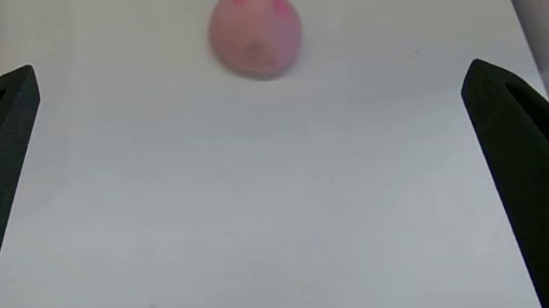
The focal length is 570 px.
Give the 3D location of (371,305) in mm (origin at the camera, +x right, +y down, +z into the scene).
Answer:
(60, 97, 380)

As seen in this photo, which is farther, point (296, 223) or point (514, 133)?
point (296, 223)

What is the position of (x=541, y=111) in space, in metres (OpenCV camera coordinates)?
(0.051, -0.008, 0.117)

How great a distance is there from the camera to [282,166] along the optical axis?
1.333ft

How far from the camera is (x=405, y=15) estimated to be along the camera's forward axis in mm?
508

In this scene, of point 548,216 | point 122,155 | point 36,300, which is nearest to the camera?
point 548,216

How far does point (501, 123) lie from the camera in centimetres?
12.2

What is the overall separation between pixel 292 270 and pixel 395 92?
17.5 centimetres

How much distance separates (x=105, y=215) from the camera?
35.3cm

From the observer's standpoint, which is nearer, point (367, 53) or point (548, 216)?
point (548, 216)

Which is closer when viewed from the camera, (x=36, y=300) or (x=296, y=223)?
(x=36, y=300)

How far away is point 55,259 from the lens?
0.331 meters

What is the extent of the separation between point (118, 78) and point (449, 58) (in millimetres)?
278

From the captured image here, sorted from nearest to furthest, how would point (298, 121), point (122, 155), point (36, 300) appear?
point (36, 300) < point (122, 155) < point (298, 121)

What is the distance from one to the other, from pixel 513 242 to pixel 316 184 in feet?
0.484

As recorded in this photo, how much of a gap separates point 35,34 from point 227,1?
14.9cm

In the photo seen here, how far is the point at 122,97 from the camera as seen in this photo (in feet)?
1.291

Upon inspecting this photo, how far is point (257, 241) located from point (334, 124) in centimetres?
11.3

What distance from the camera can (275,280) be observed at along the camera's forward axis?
36.8 cm

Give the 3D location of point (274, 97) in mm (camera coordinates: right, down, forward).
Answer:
(-2, -43, 431)

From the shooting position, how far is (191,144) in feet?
1.291

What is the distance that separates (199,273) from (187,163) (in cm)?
7.7

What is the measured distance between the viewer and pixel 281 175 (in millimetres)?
403
